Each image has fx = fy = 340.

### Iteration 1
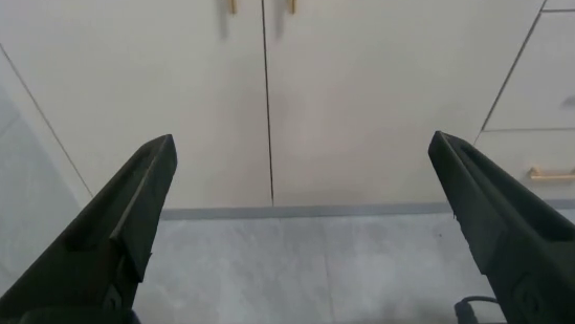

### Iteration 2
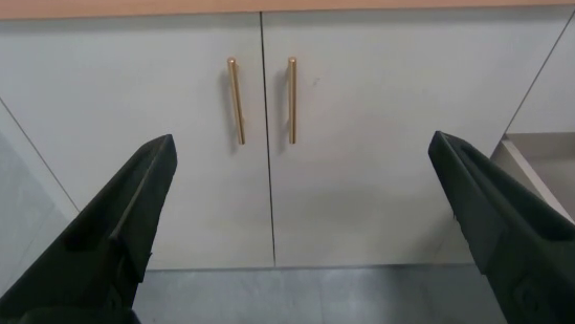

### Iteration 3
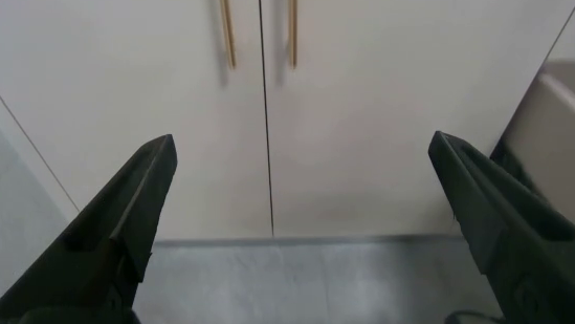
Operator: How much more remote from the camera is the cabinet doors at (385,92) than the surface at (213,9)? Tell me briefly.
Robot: Around 10.2 cm, I think.
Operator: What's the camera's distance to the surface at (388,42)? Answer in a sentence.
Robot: Its depth is about 43.9 cm.
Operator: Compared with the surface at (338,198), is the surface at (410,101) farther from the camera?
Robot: No
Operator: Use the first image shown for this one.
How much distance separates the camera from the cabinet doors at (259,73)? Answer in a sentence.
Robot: I'd say 52.5 cm.
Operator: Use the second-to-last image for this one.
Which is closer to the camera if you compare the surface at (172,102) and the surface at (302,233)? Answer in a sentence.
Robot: The nearer one is the surface at (172,102).
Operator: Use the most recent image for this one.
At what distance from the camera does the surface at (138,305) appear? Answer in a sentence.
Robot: I'd estimate 74.2 cm.
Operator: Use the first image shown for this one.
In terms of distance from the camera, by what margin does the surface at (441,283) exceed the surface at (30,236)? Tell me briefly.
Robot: Around 17.0 cm deeper.
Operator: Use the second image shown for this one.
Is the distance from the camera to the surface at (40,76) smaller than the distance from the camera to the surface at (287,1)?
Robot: No
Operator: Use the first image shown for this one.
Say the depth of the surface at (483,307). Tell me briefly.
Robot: Maybe 71.4 cm.
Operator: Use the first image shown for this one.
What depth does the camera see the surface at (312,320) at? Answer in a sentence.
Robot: That's 68.7 cm.
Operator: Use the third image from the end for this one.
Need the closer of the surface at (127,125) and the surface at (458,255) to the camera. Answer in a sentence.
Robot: The surface at (127,125) is closer to the camera.
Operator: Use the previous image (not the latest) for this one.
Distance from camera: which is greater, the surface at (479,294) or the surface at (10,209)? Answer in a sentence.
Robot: The surface at (479,294) is the farther one.
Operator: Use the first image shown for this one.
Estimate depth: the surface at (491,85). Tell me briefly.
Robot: Around 56.4 cm.
